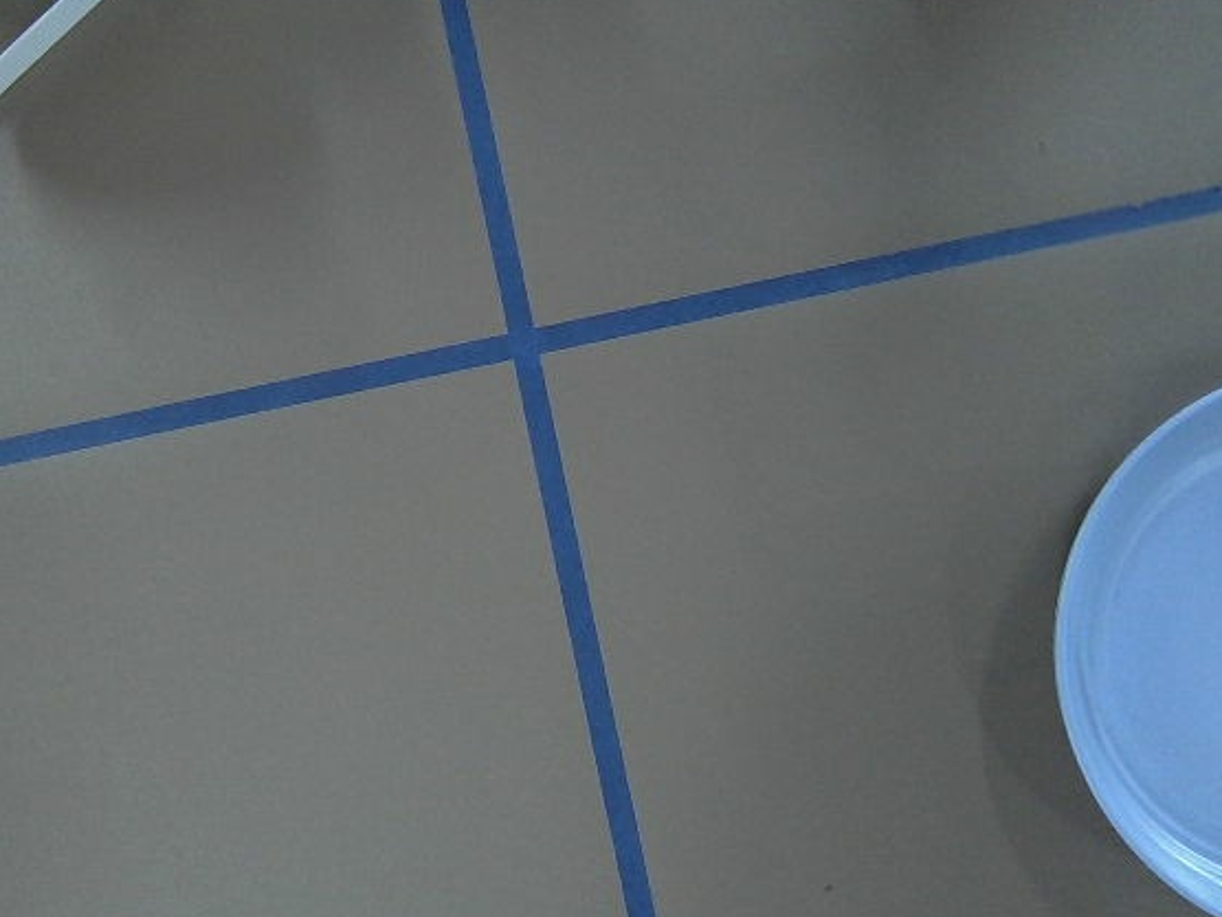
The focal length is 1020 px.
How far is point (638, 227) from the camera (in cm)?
38.2
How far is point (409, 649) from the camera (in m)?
0.376
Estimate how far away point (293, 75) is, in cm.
38.7
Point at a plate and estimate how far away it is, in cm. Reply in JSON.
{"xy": [1179, 649], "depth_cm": 36.7}
